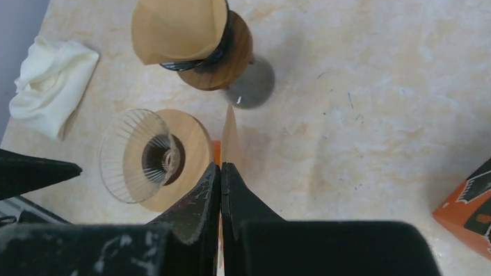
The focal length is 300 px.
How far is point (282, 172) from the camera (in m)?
0.435
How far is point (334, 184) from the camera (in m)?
0.405
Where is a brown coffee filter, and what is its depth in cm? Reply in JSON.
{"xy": [178, 22], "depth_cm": 33.0}
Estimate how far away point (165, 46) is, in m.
0.323
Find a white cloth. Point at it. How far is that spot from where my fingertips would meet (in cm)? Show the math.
Where the fingertips would meet: at (223, 167), depth: about 14.9 cm
White cloth: at (58, 67), depth: about 59.2 cm
Ahead = object depth - fingertip depth = 59.2 - 14.9 = 44.3 cm
Right of the fingertips: about -33.9 cm
Down from the fingertips: about -13.6 cm
Straight-line distance = sqrt(ahead^2 + right^2 + down^2) = sqrt(44.3^2 + (-33.9)^2 + (-13.6)^2) = 57.4 cm
